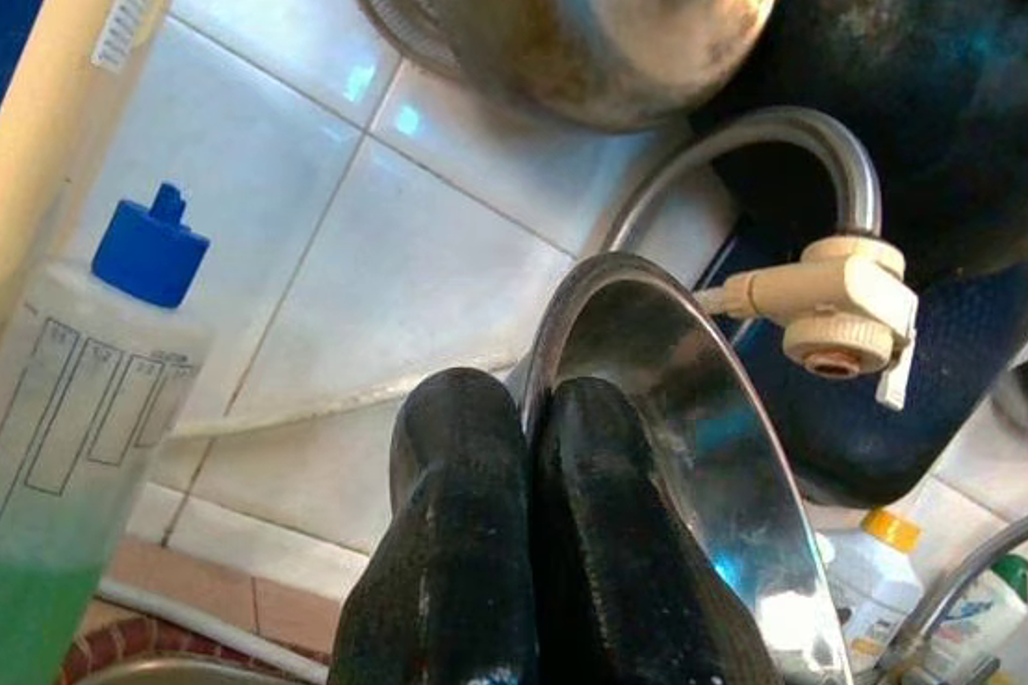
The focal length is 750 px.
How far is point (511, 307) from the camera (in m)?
0.47
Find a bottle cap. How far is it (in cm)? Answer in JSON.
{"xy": [154, 249], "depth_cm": 23.5}
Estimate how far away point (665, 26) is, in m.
0.32
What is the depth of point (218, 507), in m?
0.45
